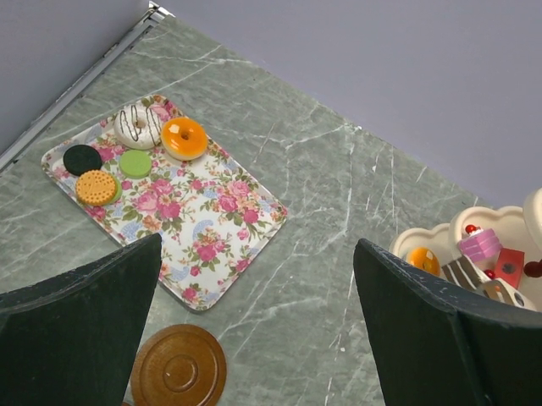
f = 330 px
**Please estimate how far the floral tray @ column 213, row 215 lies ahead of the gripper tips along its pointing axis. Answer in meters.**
The floral tray @ column 213, row 215 is 0.22 meters ahead.

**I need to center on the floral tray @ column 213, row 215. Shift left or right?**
Left.

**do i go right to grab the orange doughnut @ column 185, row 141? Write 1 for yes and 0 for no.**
0

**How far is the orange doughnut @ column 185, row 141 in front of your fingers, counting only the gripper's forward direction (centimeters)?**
31 centimeters.

